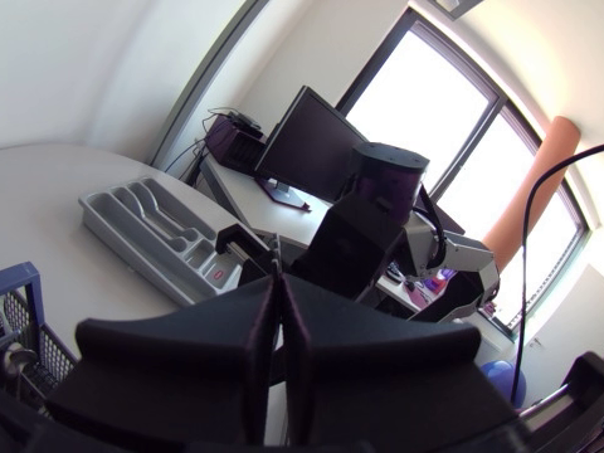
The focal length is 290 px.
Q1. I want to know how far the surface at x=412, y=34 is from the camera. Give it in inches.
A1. 76.4in from the camera.

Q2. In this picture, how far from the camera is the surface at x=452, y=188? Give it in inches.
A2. Roughly 93.2in from the viewpoint.

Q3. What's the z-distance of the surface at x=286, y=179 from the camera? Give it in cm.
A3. 140.6cm.

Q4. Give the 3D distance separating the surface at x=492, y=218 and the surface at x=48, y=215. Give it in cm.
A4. It's about 317.5cm.

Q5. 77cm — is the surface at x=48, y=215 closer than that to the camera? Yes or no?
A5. Yes.

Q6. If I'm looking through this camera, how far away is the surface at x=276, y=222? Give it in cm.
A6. Depth: 121.9cm.

